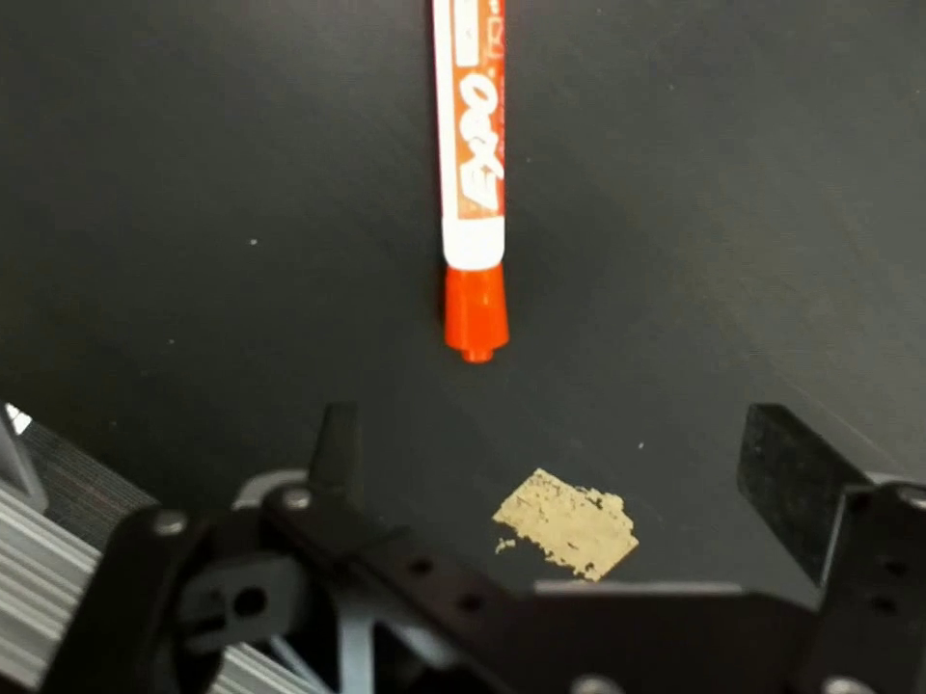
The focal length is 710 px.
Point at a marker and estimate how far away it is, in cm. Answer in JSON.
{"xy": [480, 136], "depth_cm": 18.9}
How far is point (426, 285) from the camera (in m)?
0.215
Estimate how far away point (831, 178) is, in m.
0.217
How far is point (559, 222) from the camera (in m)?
0.213
